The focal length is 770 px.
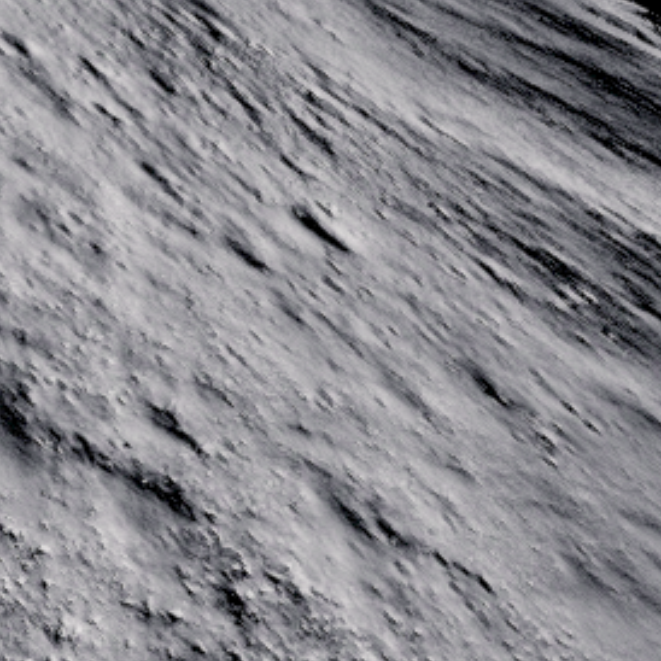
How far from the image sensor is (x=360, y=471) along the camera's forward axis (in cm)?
1006

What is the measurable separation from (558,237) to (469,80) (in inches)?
721

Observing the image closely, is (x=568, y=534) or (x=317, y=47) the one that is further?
(x=317, y=47)

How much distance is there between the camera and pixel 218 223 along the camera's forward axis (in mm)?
13797

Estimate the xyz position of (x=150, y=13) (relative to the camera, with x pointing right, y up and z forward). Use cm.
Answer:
(-514, 865, 2241)

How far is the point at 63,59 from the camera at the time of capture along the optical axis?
52.0 feet

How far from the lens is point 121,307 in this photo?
10080 mm

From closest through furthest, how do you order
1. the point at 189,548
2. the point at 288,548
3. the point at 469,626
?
1. the point at 189,548
2. the point at 288,548
3. the point at 469,626

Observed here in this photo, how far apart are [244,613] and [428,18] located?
48.9 metres

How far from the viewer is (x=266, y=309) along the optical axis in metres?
12.2

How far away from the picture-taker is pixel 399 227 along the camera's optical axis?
1900 centimetres

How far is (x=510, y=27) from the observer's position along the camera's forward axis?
61.4 metres

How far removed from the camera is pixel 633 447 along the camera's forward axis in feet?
50.6

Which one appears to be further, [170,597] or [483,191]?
[483,191]

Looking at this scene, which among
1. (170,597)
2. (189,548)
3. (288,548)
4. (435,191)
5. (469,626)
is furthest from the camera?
(435,191)

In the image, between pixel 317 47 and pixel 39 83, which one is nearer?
pixel 39 83

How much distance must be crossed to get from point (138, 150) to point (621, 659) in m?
11.4

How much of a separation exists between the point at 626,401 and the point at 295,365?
29.6 ft

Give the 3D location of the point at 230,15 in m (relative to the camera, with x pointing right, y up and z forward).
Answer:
(-3.60, 10.53, 27.76)

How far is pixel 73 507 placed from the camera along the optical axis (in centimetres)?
697

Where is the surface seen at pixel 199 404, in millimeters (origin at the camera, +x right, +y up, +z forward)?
(-1650, -946, 9343)

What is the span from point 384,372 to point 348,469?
119 inches

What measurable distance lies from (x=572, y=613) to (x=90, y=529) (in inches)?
258
